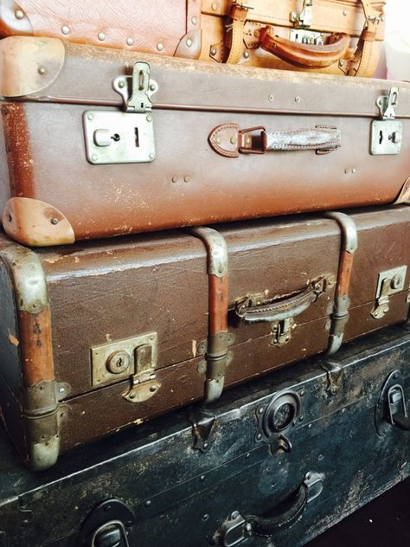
the leather handle at pixel <272, 140> distance from lens = 775 millimetres.
the silver latch at pixel <125, 124> depth estimate = 697 millimetres.
measured depth of the point at <289, 188> = 831 millimetres.
the point at <84, 145> camera depth = 683 millimetres.
point-to-point distance the silver latch at pixel <125, 124>–the leather handle at pixel <272, 140> = 164 millimetres.
